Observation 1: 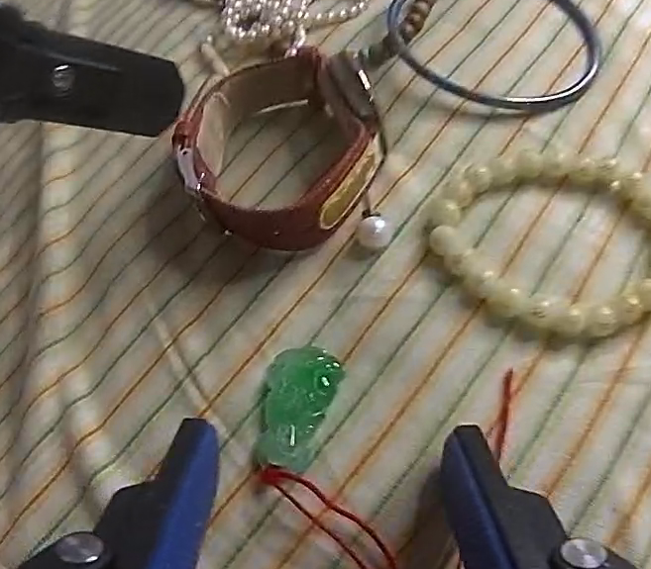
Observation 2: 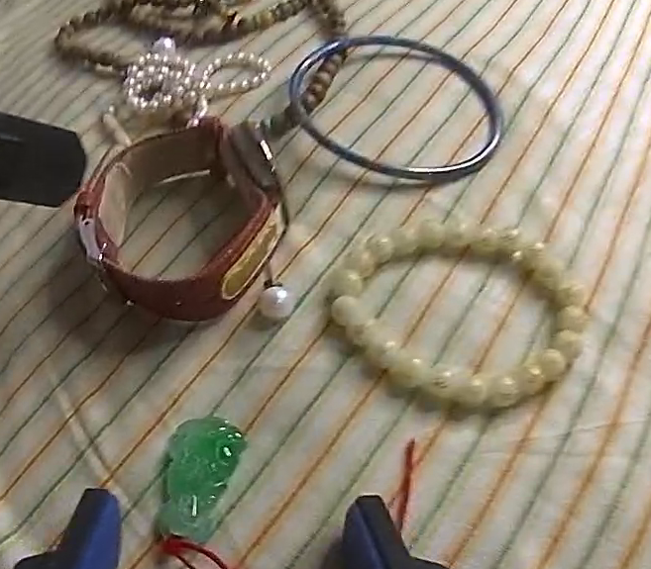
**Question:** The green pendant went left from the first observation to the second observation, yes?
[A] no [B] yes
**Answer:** B

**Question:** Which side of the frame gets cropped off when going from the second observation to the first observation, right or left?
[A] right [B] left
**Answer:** A

